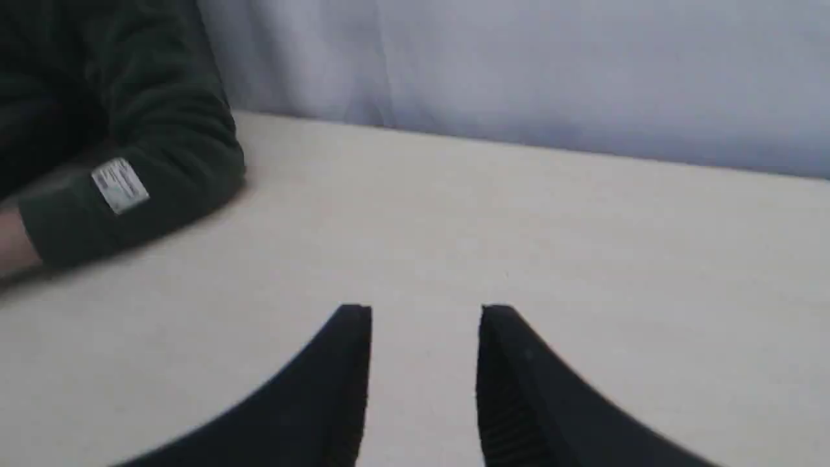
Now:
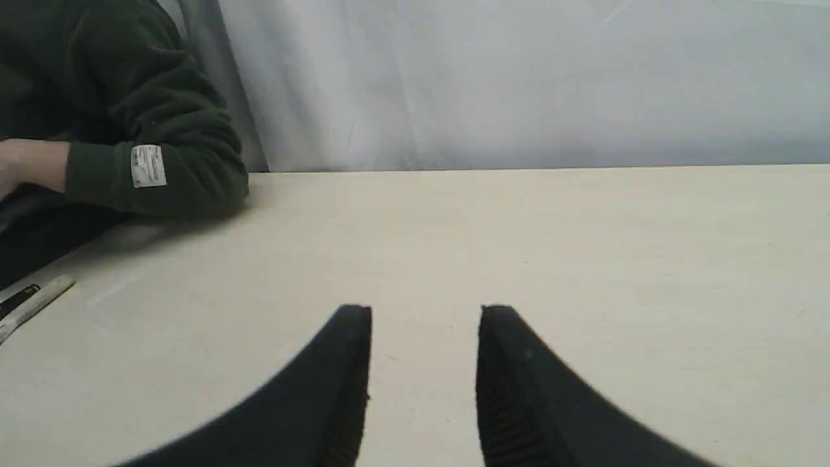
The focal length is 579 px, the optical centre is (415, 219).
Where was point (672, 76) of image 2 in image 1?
[675, 66]
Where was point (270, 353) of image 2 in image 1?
[235, 363]
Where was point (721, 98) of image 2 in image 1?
[722, 96]
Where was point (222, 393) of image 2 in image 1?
[184, 411]
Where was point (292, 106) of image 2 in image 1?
[256, 41]
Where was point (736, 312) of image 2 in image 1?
[717, 363]
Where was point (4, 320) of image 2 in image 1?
out of view
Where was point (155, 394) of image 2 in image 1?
[112, 405]
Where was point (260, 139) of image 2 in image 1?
[219, 71]
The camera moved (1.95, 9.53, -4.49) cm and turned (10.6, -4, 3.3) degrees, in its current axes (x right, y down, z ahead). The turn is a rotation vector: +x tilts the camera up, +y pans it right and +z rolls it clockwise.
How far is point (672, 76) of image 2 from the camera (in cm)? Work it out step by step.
In image 1: (675, 66)
Lens distortion: small
Without the rotation = (675, 66) rotated by (-10.6, 4, -3.3) degrees = (709, 158)
Parallax in y = 158 - 76 = 82 px
Pixels from centre = 158 - 219 = -61 px
Depth = (focal length * move down - pixels from centre * move ahead) / parallax = (579 * 9.53 - (-61) * (-4.49)) / 82 = (5517.87 - 273.89) / 82 = 5243.98 / 82 = 64.0 cm
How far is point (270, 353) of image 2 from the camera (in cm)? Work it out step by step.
In image 1: (235, 363)
Lens distortion: small
Without the rotation = (235, 363) rotated by (-10.6, 4, -3.3) degrees = (280, 489)
Parallax in y = 489 - 353 = 136 px
Pixels from centre = 489 - 219 = 270 px
Depth = (focal length * move down - pixels from centre * move ahead) / parallax = (579 * 9.53 - 270 * (-4.49)) / 136 = (5517.87 - (-1212.3)) / 136 = 6730.17 / 136 = 49.5 cm
